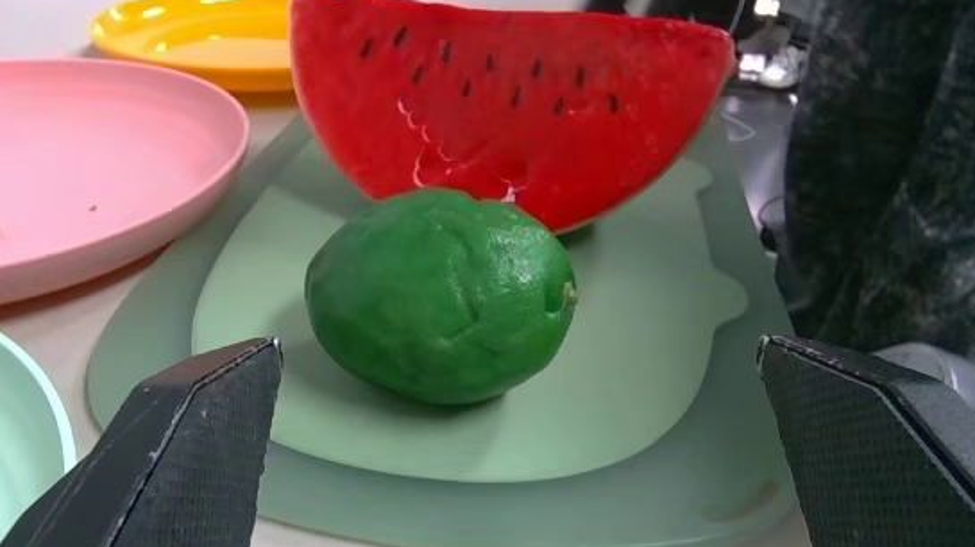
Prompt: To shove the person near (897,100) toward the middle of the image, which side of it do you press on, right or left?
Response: right

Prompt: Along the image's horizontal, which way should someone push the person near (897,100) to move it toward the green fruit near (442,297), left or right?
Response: left

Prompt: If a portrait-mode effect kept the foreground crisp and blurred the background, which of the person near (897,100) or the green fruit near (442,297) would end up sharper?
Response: the green fruit

